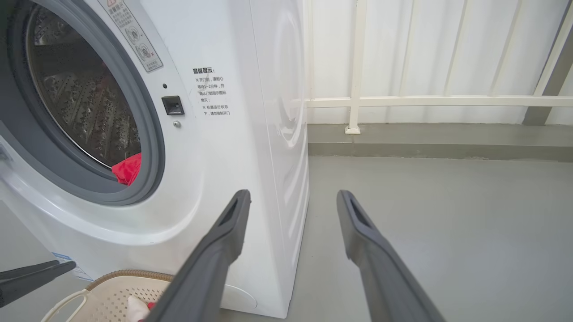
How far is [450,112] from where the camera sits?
1.14 metres

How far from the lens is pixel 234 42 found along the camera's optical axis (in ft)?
0.64

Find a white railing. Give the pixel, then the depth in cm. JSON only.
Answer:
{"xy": [425, 101], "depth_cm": 103.0}

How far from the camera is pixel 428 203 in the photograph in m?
0.77

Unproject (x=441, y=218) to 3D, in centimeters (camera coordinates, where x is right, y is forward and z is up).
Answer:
(51.4, 70.2, -13.4)

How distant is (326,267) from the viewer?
23.40 inches

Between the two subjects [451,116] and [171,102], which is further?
[451,116]

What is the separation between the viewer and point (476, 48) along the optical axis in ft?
3.01

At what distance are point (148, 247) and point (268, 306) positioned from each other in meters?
0.26

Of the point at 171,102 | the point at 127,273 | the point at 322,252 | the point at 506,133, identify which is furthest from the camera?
the point at 506,133

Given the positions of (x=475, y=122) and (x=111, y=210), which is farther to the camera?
(x=475, y=122)

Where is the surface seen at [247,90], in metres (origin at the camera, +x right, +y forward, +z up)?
(-0.037, 0.222, 0.089)

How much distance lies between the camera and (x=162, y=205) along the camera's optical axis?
36.5 centimetres

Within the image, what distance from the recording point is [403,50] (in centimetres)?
100.5

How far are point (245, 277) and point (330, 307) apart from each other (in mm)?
240

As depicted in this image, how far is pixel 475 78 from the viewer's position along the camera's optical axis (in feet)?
3.20

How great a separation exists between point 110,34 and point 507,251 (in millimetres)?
949

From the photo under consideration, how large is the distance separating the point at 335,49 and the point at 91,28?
105.6 cm
